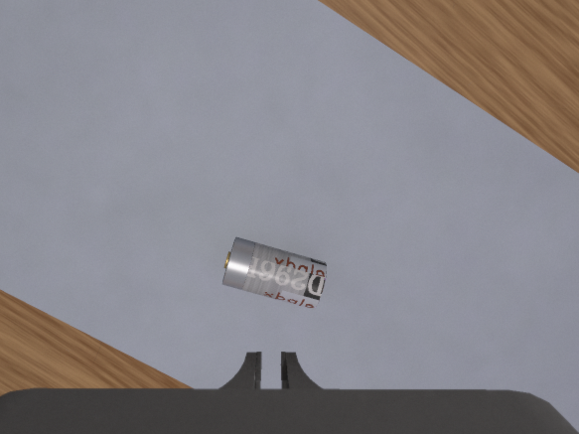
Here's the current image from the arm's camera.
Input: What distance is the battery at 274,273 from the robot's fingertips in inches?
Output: 3.4 inches.
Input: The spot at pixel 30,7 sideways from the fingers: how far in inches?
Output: 4.6 inches left.
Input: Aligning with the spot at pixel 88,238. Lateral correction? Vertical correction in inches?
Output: 3.9 inches left, 0.4 inches up.
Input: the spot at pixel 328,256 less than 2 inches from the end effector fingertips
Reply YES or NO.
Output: NO.
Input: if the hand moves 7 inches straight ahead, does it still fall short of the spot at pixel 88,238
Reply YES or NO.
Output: NO.
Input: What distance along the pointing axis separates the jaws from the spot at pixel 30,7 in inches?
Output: 4.3 inches.
